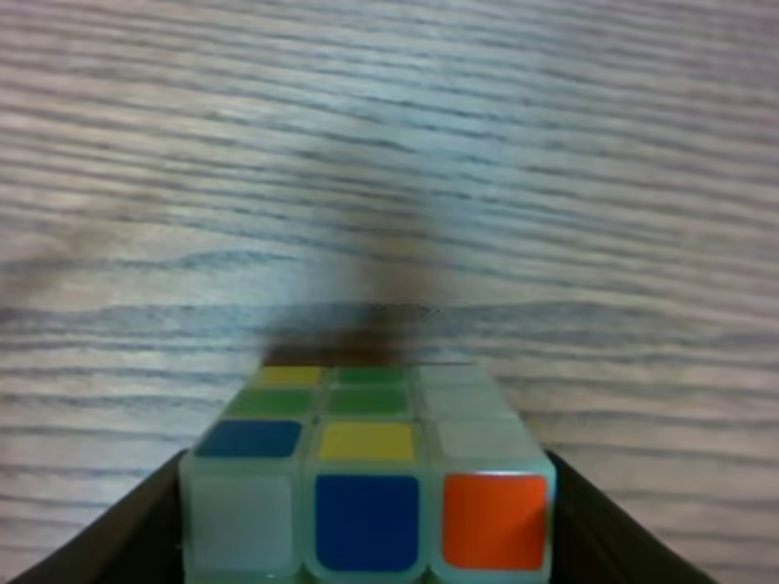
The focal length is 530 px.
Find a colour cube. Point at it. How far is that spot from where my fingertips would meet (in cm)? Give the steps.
Where the fingertips would meet: pixel (362, 483), depth ≈ 9.5 cm
Colour cube: pixel (370, 471), depth ≈ 7.6 cm
Ahead = object depth - fingertip depth = 7.6 - 9.5 = -1.9 cm
Right of the fingertips ≈ 0.1 cm
Down from the fingertips ≈ -0.9 cm
Distance = √(ahead² + right² + down²) = √((-1.9)² + 0.1² + (-0.9)²) = 2.1 cm
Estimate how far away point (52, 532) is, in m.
0.140
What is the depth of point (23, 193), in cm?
13.0
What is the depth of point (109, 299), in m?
0.133
